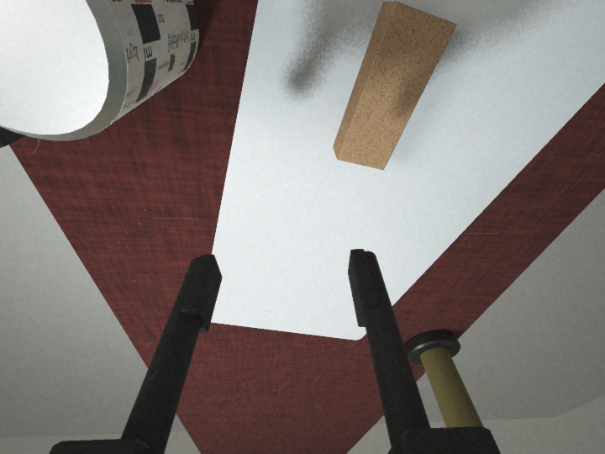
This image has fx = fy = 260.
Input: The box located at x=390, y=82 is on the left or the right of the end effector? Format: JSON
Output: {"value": "right"}
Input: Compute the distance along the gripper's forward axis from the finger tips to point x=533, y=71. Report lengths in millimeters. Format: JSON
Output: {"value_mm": 133}
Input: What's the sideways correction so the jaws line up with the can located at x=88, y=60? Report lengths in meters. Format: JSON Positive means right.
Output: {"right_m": -0.060}
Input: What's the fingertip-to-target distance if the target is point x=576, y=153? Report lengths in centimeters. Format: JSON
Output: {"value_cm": 29.7}
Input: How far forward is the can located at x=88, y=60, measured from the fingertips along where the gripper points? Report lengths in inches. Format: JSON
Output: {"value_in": 0.6}
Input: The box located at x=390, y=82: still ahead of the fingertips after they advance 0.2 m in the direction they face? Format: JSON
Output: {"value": false}
